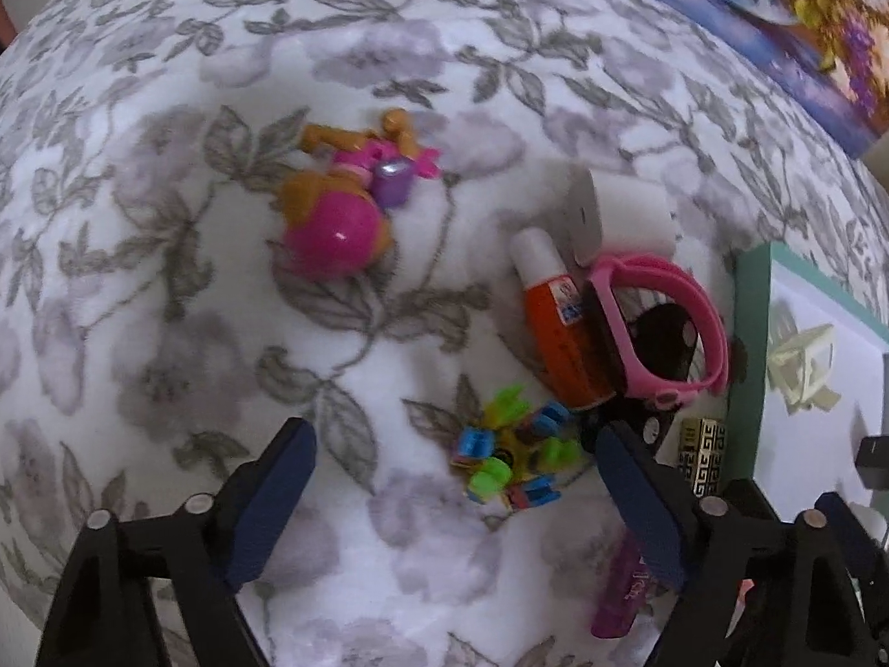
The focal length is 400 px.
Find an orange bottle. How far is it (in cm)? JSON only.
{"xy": [556, 318], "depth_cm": 14.8}
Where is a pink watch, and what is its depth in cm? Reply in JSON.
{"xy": [649, 272], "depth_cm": 13.9}
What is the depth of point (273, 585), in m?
0.122
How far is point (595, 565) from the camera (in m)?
0.144
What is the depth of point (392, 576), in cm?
13.2
